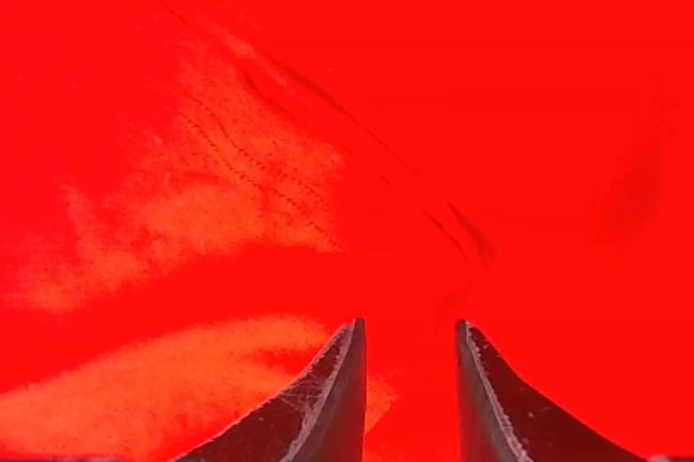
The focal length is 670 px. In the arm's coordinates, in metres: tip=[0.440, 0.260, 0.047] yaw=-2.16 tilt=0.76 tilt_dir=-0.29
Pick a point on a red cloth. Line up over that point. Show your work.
Red cloth: at (615, 104)
Spot straight below the gripper: (437, 314)
Offset right in the image ≈ 0.043 m
Offset up in the image ≈ 0.053 m
Image right, in the arm's axes = (cos(yaw), sin(yaw)) = (cos(-2.16), sin(-2.16)) = (-0.556, -0.831)
Image up, in the arm's axes = (-sin(yaw), cos(yaw)) = (0.831, -0.556)
Move = offset right × image right + offset up × image up = 0.043 × (-0.556, -0.831) + 0.053 × (0.831, -0.556) = (0.020, -0.065) m
Target = tip + move = (0.440, 0.260) + (0.020, -0.065) = (0.460, 0.195) m
Length of the move = √(0.020² + (-0.065)²) = 0.068 m
Lined up before moving (within 0.02 m)? 0.068 ≥ 0.02, so no
